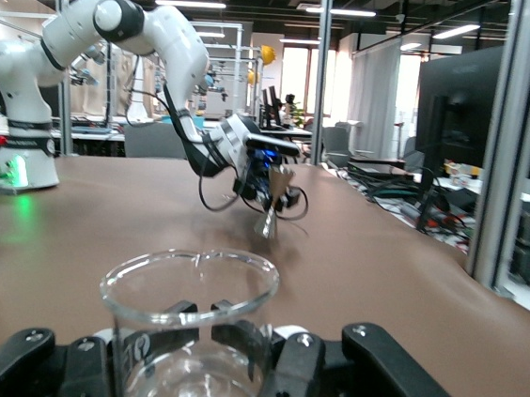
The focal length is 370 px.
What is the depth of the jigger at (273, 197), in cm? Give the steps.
Actual size: about 13.7 cm
Endpoints: (262, 236), (283, 166)
Apparent size = sqrt((283 - 262)^2 + (236 - 166)^2) = 73 px
Distance from the camera = focal length * actual size / apparent size = 370 * 13.7 / 73 = 69.4 cm
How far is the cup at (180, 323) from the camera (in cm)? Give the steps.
Actual size: about 4.3 cm
Endpoints: (115, 323), (267, 323)
Apparent size = 267 - 115 = 152 px
Distance from the camera = focal length * actual size / apparent size = 370 * 4.3 / 152 = 10.5 cm
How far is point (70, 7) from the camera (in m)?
0.866
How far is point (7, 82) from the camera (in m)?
0.911
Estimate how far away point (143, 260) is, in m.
0.148
